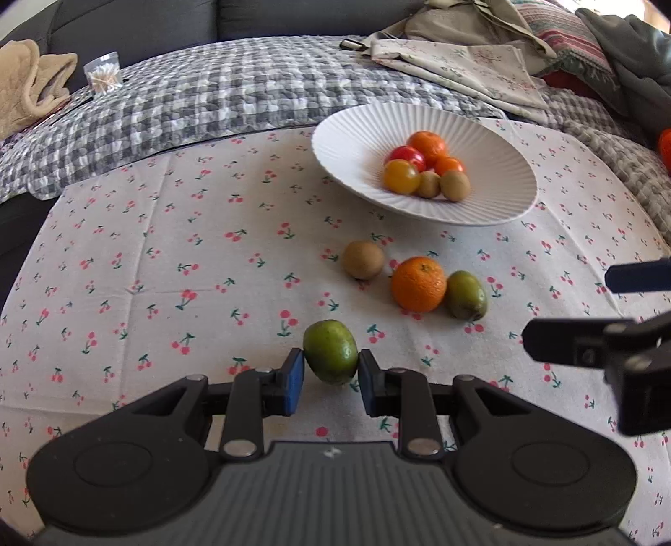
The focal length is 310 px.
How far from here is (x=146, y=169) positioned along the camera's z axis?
0.32 metres

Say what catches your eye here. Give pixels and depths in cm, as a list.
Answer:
- grey checked blanket (209, 95): 33.0 cm
- green fruit (330, 350): 14.6 cm
- white ridged bowl (347, 151): 27.9 cm
- brown kiwi (364, 261): 20.6 cm

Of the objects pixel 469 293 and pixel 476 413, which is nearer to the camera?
pixel 476 413

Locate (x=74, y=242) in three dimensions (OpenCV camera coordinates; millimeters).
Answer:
(-274, -43, 247)

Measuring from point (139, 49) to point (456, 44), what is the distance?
0.81 m

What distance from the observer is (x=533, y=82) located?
1.381 feet

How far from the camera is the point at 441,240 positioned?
0.24 metres

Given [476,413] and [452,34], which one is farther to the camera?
[452,34]

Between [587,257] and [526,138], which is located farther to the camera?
[526,138]

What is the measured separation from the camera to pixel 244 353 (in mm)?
187

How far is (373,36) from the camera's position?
1.854ft

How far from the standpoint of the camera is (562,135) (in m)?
0.36

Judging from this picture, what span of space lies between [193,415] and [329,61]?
49.2 centimetres

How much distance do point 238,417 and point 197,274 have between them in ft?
0.57

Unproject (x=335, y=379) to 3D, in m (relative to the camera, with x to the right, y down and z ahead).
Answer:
(0.002, 0.047, 0.147)

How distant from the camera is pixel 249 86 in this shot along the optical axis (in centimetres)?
33.7

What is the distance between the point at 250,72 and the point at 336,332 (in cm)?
38.7

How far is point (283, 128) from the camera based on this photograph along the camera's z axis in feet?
1.15
